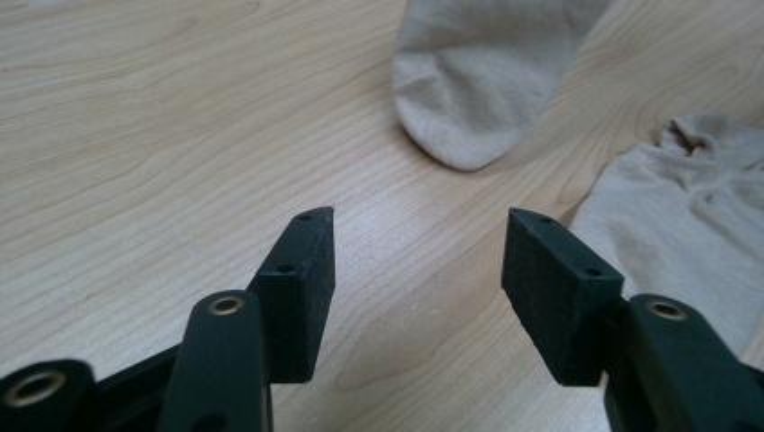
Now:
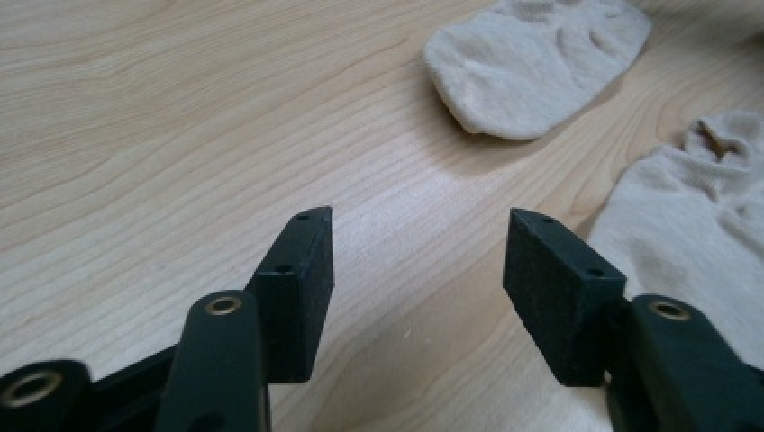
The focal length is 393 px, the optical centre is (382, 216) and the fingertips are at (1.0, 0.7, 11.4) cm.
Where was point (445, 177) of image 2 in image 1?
[445, 172]
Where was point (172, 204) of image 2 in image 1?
[204, 197]
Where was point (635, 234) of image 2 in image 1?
[613, 218]
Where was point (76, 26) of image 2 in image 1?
[111, 44]
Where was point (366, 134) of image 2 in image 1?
[374, 135]
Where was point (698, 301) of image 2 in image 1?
[668, 274]
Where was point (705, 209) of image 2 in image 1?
[677, 197]
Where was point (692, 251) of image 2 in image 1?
[665, 232]
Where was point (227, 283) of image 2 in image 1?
[250, 269]
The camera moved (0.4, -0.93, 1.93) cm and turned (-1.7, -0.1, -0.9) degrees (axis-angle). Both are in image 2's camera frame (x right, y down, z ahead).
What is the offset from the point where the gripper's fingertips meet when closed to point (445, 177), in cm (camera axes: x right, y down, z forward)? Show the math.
Match in image 1: (445, 172)
Lens distortion: small
With the camera's turn undone = (445, 172) rotated by (1.7, 0.1, 0.9) degrees = (447, 161)
Disparity in y = 161 - 177 = -16 px
Pixels from centre = 161 - 216 = -55 px
Depth = (focal length · move down - pixels from centre · move ahead) / disparity = (393 · (-0.93) - (-55) · 1.93) / (-16) = (-365.49 - (-106.15)) / (-16) = -259.34 / (-16) = 16.2 cm
Right of the camera = (x - centre x) · depth / focal length = (445 - 382) · 16.2 / 393 = 2.6 cm
Down from the camera = (y - centre y) · depth / focal length = (177 - 216) · 16.2 / 393 = -1.6 cm
From the fingertips = (right, down, depth) - fingertips = (2.6, -1.6, 16.2) - (1.0, 0.7, 11.4) = (1.6, -2.3, 4.8) cm
Would closing now pinch that exact spot? no
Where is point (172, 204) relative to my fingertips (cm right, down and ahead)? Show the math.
Match in image 1: (204, 197)
Lens distortion: small
With the camera's turn undone = (204, 197) rotated by (1.7, 0.1, 0.9) degrees = (205, 183)
Disparity in x = 205 - 172 = 33 px
Pixels from centre = 205 - 382 = -177 px
Depth = (focal length · move right - pixels from centre · move ahead) / disparity = (393 · 0.4 - (-177) · 1.93) / 33 = (157.2 - (-341.61)) / 33 = 498.81 / 33 = 15.1 cm
Right of the camera = (x - centre x) · depth / focal length = (172 - 382) · 15.1 / 393 = -8.1 cm
Down from the camera = (y - centre y) · depth / focal length = (204 - 216) · 15.1 / 393 = -0.5 cm
From the fingertips = (right, down, depth) - fingertips = (-8.1, -0.5, 15.1) - (1.0, 0.7, 11.4) = (-9.1, -1.2, 3.7) cm
Would closing now pinch that exact spot? no
